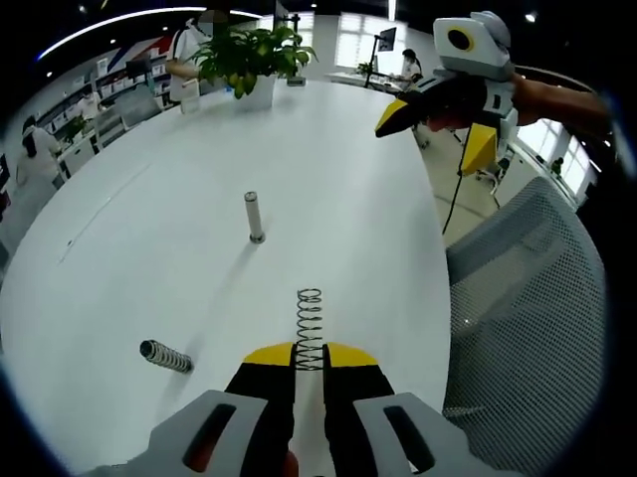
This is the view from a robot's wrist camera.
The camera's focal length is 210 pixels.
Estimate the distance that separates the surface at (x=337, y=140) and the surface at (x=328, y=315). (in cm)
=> The distance is about 37.7 cm.
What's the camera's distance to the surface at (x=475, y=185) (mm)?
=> Estimated at 2145 mm.
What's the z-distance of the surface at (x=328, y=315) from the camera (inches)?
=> Maybe 6.8 in.
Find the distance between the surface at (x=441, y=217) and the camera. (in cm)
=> Around 160.3 cm.
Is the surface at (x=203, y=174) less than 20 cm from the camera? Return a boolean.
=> False
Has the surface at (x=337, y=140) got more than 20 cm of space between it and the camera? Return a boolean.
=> True
